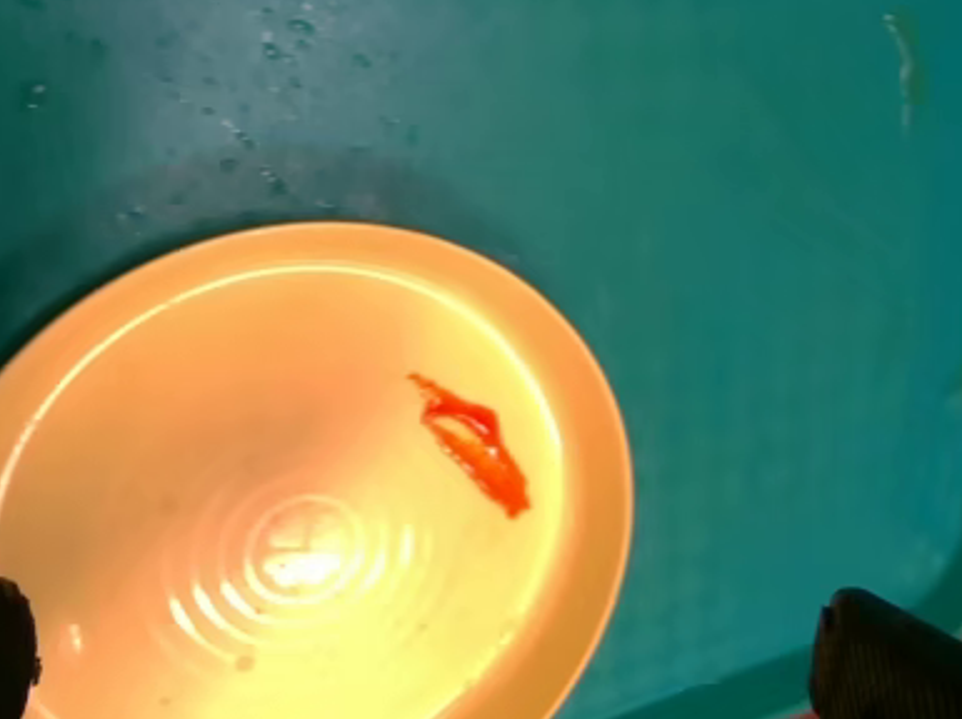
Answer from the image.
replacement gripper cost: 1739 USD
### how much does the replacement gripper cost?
The replacement gripper costs 1739 USD.

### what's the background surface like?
smooth teal green surface, wet in places

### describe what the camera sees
An orange-yellow round plate sits at the lower left with a small red-orange scrap on it and a bright glare near its middle. Around it is a teal green surface with some droplets at the upper left. Dark gripper tips poke in at the bottom left and bottom right.

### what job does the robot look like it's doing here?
It may be clearing or washing dishes, though one frame doesn't confirm it.

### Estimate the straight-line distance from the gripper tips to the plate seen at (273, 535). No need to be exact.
Around 13 centimetres to the plate seen at (273, 535).

